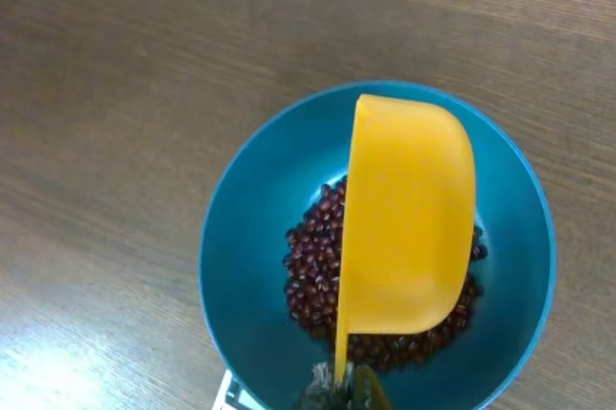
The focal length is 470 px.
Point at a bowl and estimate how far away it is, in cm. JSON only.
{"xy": [292, 156], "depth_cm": 26.3}
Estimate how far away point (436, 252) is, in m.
0.100
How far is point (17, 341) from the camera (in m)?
0.380
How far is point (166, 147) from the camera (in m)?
0.382
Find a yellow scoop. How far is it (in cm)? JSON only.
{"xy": [408, 220], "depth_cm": 9.8}
